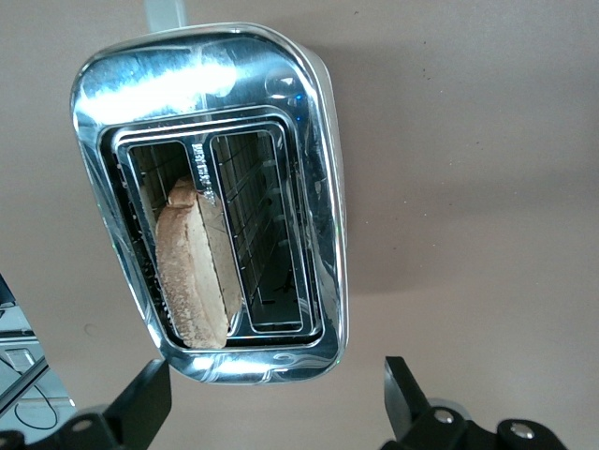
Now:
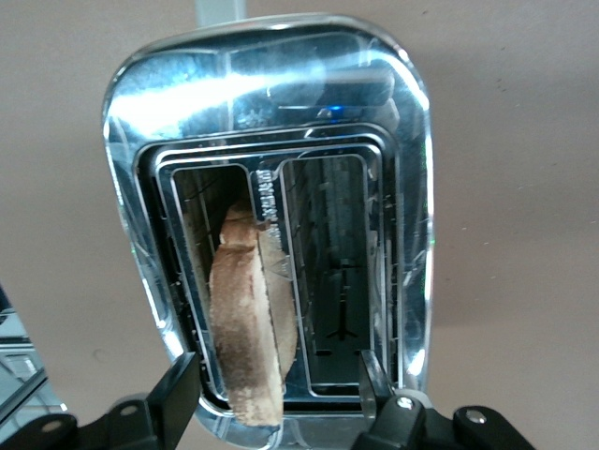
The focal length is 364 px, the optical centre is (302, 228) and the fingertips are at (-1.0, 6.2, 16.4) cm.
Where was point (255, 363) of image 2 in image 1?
[191, 289]
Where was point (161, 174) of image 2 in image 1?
[119, 151]
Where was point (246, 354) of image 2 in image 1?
[184, 283]
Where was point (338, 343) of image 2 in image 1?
[282, 294]
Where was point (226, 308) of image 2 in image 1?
[166, 248]
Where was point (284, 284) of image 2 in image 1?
[224, 238]
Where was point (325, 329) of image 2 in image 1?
[273, 285]
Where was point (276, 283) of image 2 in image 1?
[218, 238]
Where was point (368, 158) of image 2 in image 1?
[275, 133]
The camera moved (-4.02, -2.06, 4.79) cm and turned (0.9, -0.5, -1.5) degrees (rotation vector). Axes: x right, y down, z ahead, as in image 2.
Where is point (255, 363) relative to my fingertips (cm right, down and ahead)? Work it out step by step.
Match in image 1: (191, 289)
Lens distortion: small
Without the rotation = (191, 289) rotated by (-0.9, 0.5, 1.5) degrees = (193, 292)
Shift in y = 292 − 363 = -71 px
Pixels from centre = 292 − 228 = 64 px
Depth = (focal length × move down − pixels from centre × move ahead) / shift = (364 × (-2.06) − 64 × 4.79) / (-71) = (-749.84 − 306.56) / (-71) = -1056.4 / (-71) = 14.9 cm
Right of the camera = (x − centre x) × depth / focal length = (255 − 302) × 14.9 / 364 = -1.9 cm
Down from the camera = (y − centre y) × depth / focal length = (363 − 228) × 14.9 / 364 = 5.5 cm
From the fingertips = (right, down, depth) − fingertips = (-1.9, 5.5, 14.9) − (-1.0, 6.2, 16.4) = (-0.9, -0.7, -1.5) cm
If I closed now, would that point be between the fingertips? yes
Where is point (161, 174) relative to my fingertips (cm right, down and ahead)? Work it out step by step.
Match in image 1: (119, 151)
Lens distortion: small
Without the rotation = (119, 151) rotated by (-0.9, 0.5, 1.5) degrees = (126, 153)
Shift in x = 126 − 161 = -35 px
Pixels from centre = 126 − 302 = -176 px
Depth = (focal length × move right − pixels from centre × move ahead) / shift = (364 × (-4.02) − (-176) × 4.79) / (-35) = (-1463.28 − (-843.04)) / (-35) = -620.24 / (-35) = 17.7 cm
Right of the camera = (x − centre x) × depth / focal length = (161 − 302) × 17.7 / 364 = -6.9 cm
Down from the camera = (y − centre y) × depth / focal length = (174 − 228) × 17.7 / 364 = -2.6 cm
From the fingertips = (right, down, depth) − fingertips = (-6.9, -2.6, 17.7) − (-1.0, 6.2, 16.4) = (-5.9, -8.8, 1.3) cm
If I closed now, would that point be between the fingertips? no
